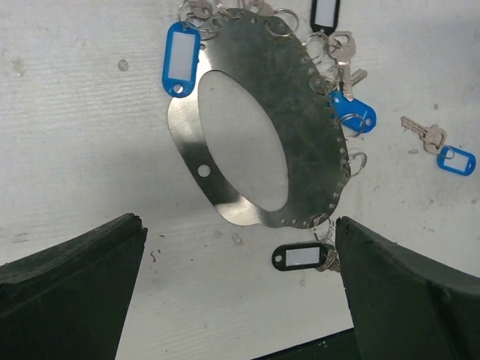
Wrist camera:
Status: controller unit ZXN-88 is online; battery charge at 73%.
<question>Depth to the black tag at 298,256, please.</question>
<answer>The black tag at 298,256 sits about 10.5 inches away.</answer>
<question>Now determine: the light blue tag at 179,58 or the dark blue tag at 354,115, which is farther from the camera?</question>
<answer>The more distant is the dark blue tag.</answer>
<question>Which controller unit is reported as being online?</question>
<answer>Unit ZXN-88</answer>
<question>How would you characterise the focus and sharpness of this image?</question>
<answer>The image is somewhat soft and grainy, although the main objects remain recognisable.</answer>
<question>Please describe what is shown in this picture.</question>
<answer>A curved metal plate with a large oval opening lies on a pale, worn surface, surrounded by keys with blue and black tags, while two dark gripper fingers extend in from the lower corners.</answer>
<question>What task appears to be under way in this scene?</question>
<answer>The gripper appears to be handling or sorting tagged keys around a metal key holder.</answer>
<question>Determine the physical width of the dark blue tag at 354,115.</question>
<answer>0.9 inches, roughly.</answer>
